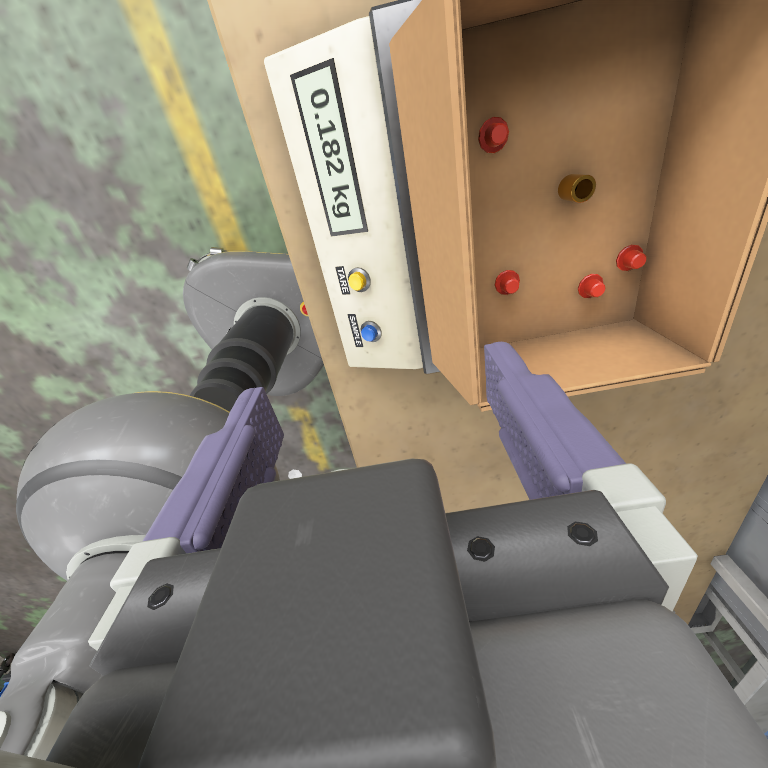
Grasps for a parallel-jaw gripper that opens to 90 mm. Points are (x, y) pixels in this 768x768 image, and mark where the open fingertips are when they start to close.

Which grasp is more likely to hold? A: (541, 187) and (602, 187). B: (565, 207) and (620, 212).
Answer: A

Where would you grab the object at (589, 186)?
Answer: [[540, 188], [602, 186]]

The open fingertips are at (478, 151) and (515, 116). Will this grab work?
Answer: No

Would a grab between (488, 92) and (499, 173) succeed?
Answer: Yes

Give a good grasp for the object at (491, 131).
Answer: [[487, 85], [497, 179]]

